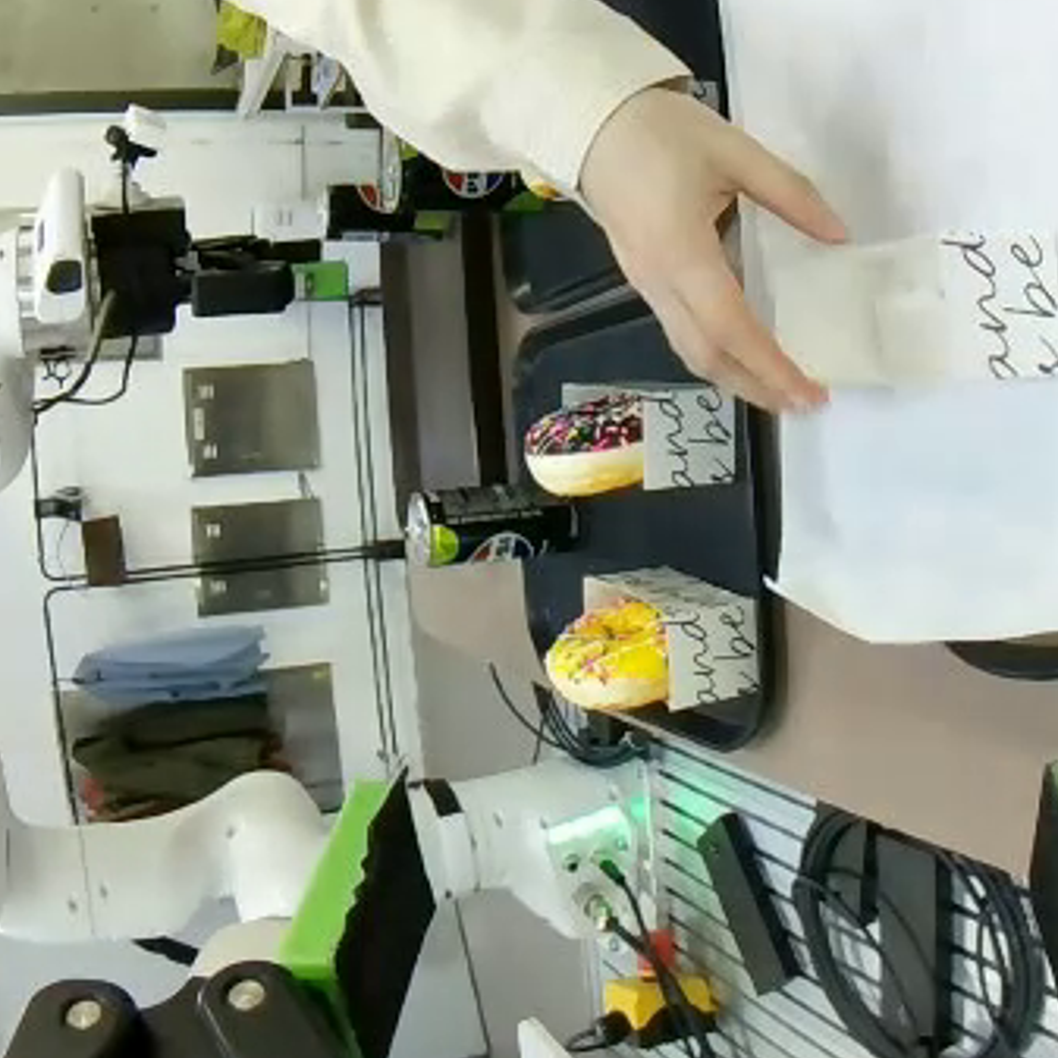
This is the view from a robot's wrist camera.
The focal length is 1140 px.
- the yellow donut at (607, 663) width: 5.3cm
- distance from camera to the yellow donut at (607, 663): 58.8cm
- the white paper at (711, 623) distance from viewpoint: 57.1cm
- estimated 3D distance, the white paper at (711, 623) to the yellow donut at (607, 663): 6.0cm
